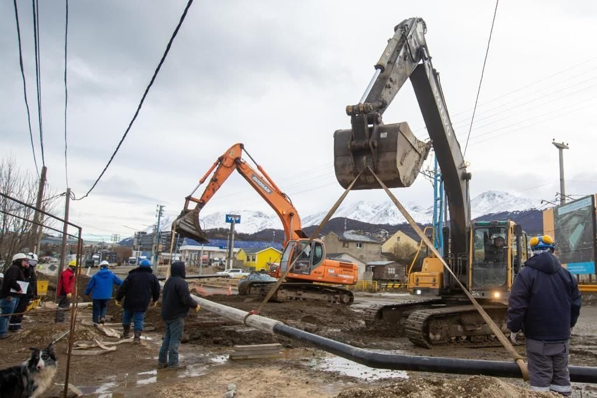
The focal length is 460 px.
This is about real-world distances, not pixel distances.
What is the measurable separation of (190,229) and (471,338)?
31.0 feet

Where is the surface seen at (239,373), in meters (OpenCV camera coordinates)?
(-0.81, 2.40, 6.30)

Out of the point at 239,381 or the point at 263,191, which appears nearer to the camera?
the point at 239,381

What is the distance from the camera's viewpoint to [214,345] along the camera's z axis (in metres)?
8.53

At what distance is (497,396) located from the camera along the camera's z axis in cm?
331

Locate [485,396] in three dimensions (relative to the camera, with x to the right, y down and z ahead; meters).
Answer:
(1.37, 1.44, 3.33)

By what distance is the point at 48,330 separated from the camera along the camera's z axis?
26.7ft

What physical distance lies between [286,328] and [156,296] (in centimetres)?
496

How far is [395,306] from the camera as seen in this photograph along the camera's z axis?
35.4ft

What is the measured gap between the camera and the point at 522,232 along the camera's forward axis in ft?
32.8

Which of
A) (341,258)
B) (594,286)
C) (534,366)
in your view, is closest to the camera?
(534,366)

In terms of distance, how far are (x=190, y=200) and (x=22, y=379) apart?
1144cm

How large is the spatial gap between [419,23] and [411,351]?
19.6 ft

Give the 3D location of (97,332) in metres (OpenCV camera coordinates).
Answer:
(-3.79, 2.52, 8.60)

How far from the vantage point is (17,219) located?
17062 millimetres

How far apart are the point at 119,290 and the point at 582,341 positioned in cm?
1018

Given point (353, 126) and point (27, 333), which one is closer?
point (353, 126)

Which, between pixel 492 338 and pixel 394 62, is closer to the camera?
pixel 394 62

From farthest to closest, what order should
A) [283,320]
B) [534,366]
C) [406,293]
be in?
[406,293]
[283,320]
[534,366]

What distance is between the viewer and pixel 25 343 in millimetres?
7902

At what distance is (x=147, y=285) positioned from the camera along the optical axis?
8852 millimetres

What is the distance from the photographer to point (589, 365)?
7445 millimetres

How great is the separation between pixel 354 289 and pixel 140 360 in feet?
106
